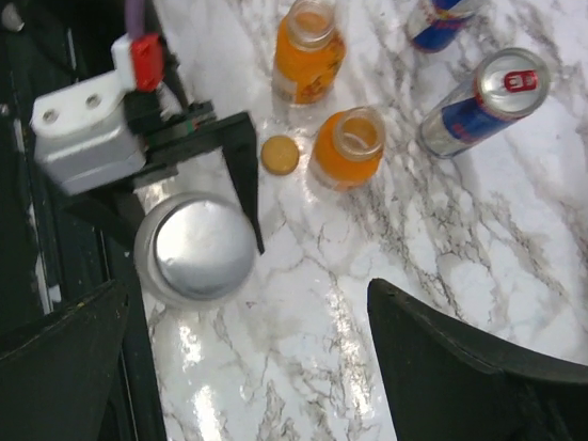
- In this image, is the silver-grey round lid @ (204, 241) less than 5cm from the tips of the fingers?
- no
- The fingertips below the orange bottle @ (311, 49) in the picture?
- yes
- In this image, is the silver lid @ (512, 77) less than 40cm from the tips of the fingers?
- yes
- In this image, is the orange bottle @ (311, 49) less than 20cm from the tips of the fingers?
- no
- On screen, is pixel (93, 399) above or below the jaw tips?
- below
